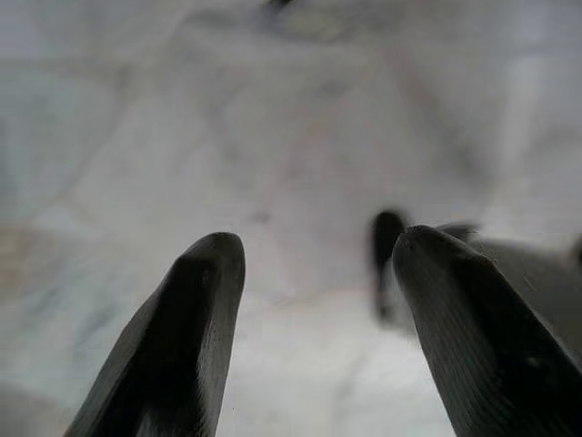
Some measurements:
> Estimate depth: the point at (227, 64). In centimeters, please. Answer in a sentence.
From the lens, the point at (227, 64) is about 76.7 centimeters away.
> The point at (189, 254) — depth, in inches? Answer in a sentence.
Looking through the camera, the point at (189, 254) is about 3.1 inches away.
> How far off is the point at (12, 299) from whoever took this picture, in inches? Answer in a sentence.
From where the picture was taken, the point at (12, 299) is about 33.1 inches away.
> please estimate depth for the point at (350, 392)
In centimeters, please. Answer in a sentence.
In this image, the depth of the point at (350, 392) is roughly 66.0 centimeters.
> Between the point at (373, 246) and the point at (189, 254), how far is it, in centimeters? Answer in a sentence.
The distance separating the point at (189, 254) and the point at (373, 246) is roughly 61.1 centimeters.
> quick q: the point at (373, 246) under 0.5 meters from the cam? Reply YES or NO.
NO
